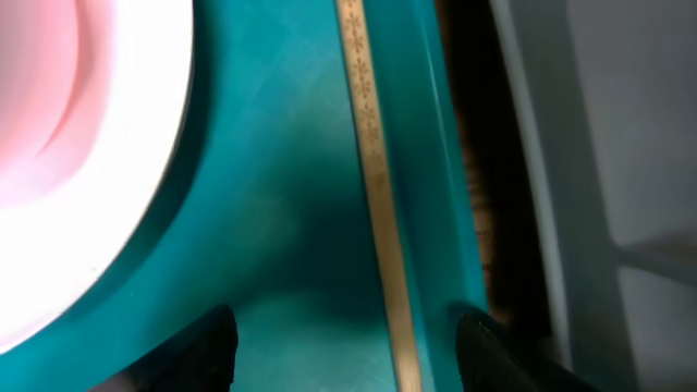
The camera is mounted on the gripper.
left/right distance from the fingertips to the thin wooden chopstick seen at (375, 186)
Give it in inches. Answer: Relative to the jaws, the side-to-side position of the thin wooden chopstick seen at (375, 186) is 0.4 inches right.
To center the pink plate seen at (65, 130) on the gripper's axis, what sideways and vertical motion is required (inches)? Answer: The planar move that aligns the end effector with the pink plate seen at (65, 130) is 3.1 inches left and 1.8 inches up.
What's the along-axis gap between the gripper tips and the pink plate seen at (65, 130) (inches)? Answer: The along-axis distance from the fingertips to the pink plate seen at (65, 130) works out to 1.0 inches.
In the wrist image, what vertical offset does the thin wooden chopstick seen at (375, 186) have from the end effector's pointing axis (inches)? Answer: For the arm to point straight at the thin wooden chopstick seen at (375, 186), its up/down shift in the gripper's own frame is 1.1 inches up.
